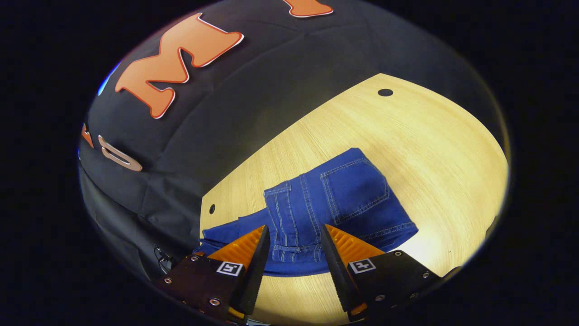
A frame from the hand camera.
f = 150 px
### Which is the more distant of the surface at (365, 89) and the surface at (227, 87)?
the surface at (365, 89)

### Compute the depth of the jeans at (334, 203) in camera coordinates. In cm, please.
21.4 cm

